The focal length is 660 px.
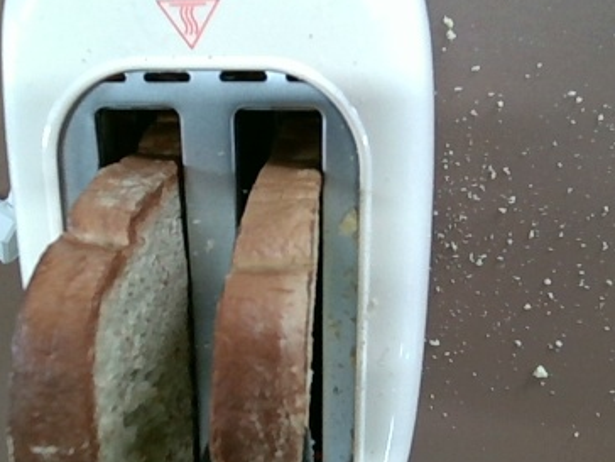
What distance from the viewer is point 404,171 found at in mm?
187

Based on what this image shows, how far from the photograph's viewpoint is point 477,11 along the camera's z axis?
321 millimetres

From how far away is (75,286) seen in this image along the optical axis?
14.0 cm

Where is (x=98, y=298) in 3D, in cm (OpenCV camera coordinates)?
(-4.5, 1.4, 14.0)

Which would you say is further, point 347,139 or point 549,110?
point 549,110

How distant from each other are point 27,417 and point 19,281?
10.95 inches

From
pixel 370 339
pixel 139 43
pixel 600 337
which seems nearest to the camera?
pixel 139 43

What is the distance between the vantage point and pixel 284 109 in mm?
190

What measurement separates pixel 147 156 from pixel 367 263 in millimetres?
74

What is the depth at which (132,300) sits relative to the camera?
0.16 m

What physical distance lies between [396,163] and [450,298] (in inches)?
7.76

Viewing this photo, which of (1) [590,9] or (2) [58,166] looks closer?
(2) [58,166]

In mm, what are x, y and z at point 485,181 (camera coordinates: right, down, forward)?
(94, -26, 345)

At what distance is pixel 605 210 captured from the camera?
34.4 cm

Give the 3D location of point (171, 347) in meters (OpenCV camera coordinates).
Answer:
(-0.040, 0.034, 0.190)

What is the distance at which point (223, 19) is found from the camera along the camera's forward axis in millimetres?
175

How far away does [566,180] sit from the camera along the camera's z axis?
0.34m

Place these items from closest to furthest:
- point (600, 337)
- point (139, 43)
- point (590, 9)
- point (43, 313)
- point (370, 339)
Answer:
1. point (43, 313)
2. point (139, 43)
3. point (370, 339)
4. point (590, 9)
5. point (600, 337)

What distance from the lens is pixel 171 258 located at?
19.0 centimetres

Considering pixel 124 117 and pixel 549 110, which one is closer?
pixel 124 117

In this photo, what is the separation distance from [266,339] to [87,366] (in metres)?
0.04

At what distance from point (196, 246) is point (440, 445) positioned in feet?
0.84

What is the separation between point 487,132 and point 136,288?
9.15 inches
